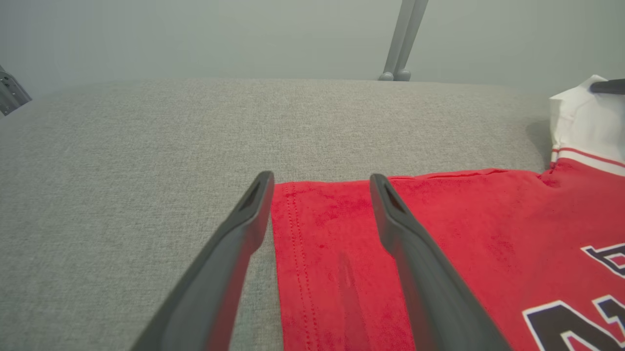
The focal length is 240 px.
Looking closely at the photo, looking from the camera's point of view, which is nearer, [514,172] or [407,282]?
[407,282]

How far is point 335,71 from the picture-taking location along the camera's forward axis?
1.992 feet

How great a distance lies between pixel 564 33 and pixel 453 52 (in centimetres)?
31.0

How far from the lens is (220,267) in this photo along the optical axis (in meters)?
0.064

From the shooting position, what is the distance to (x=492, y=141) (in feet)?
0.778

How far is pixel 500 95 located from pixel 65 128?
524 mm

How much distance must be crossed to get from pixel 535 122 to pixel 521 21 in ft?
1.616

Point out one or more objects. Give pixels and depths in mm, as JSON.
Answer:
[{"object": "hem", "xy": [293, 234], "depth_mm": 151}]

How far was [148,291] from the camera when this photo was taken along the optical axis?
130 mm

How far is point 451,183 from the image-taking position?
0.186 metres

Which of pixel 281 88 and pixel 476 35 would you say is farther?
pixel 476 35

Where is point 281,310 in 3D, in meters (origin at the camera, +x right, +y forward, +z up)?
(-0.016, 0.125, -0.076)

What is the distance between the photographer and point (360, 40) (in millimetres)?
559

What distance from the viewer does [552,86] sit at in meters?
0.702

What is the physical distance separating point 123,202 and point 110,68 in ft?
1.859

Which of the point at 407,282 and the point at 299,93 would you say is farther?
the point at 299,93

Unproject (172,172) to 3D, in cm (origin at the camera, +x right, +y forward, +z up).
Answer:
(-11.0, 18.6, -0.5)

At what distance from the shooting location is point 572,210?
0.167 metres
